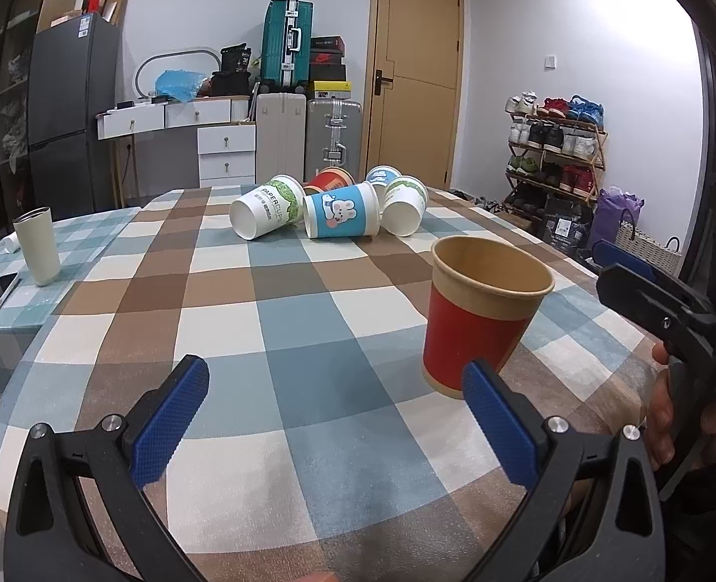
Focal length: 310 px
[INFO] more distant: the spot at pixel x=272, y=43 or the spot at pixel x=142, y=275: the spot at pixel x=272, y=43
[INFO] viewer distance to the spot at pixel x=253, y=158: 165 centimetres
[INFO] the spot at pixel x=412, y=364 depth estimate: 23 centimetres
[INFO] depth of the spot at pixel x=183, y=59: 153 centimetres
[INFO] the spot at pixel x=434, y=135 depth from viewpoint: 296 centimetres
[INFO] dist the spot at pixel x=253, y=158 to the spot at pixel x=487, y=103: 257 centimetres
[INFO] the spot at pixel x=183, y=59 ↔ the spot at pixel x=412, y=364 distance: 259 centimetres
